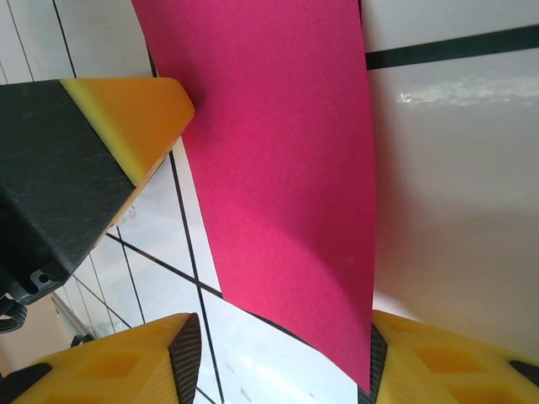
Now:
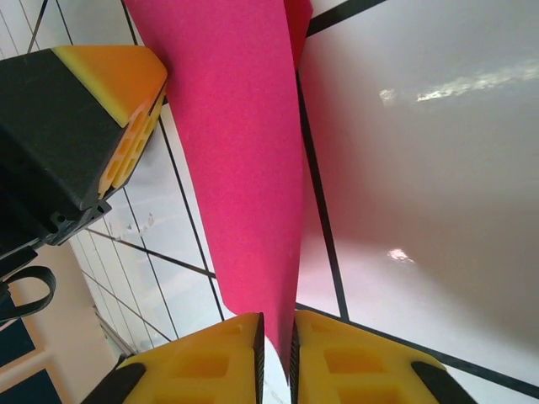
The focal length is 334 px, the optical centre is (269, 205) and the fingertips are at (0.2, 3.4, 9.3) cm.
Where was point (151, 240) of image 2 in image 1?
[129, 233]
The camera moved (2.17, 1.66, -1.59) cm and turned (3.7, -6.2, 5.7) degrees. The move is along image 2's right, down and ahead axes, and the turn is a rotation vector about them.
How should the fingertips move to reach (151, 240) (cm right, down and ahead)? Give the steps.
Match in image 1: (129, 233)
Lens distortion: small
With the camera's turn undone = (129, 233) rotated by (-3.7, 6.2, -5.7) degrees = (173, 265)
Parallax in y = 265 − 240 = 25 px
Pixels from centre = 265 − 205 = 60 px
Depth = (focal length × move down − pixels from centre × move ahead) / parallax = (334 × 1.66 − 60 × (-1.59)) / 25 = (554.44 − (-95.4)) / 25 = 649.84 / 25 = 26.0 cm
Right of the camera = (x − centre x) × depth / focal length = (151 − 269) × 26.0 / 334 = -9.2 cm
Down from the camera = (y − centre y) × depth / focal length = (240 − 205) × 26.0 / 334 = 2.7 cm
From the fingertips = (right, down, depth) − fingertips = (-9.2, 2.7, 26.0) − (0.2, 3.4, 9.3) = (-9.4, -0.7, 16.7) cm
Would closing now pinch that exact spot? no
